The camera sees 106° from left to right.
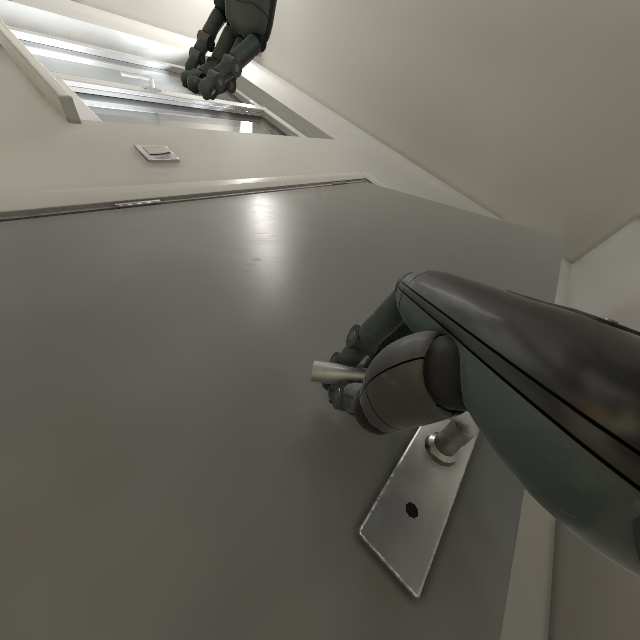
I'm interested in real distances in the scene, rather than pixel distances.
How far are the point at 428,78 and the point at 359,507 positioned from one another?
2.117 meters

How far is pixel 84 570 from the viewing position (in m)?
0.129

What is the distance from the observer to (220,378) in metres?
0.229

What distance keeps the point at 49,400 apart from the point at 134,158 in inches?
29.14

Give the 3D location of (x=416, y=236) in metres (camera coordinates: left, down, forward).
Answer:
(-0.247, -0.213, 0.613)

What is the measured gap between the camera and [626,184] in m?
1.128

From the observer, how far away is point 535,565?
34.7 cm

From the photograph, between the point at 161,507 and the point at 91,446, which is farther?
the point at 91,446

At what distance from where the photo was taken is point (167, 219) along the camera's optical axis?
0.508 metres

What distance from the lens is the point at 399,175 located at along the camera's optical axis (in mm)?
1371

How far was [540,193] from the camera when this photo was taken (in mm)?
1325

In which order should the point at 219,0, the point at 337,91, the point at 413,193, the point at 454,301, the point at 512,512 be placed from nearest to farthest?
the point at 454,301 < the point at 512,512 < the point at 219,0 < the point at 413,193 < the point at 337,91

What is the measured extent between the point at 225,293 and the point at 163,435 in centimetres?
19.5

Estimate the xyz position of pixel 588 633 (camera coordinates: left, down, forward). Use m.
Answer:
(-0.312, 0.364, 0.278)

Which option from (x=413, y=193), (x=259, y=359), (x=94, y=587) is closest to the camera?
(x=94, y=587)

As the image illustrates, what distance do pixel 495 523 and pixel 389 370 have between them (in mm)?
171

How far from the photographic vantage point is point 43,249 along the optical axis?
36.4 cm

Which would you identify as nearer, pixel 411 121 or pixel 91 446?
pixel 91 446

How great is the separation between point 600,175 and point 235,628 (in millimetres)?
1952

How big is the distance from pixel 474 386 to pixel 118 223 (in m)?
0.623

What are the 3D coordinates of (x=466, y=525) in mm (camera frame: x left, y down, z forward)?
(-100, 140, 164)

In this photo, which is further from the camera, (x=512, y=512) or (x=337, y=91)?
(x=337, y=91)

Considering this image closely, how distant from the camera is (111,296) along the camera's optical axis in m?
0.300
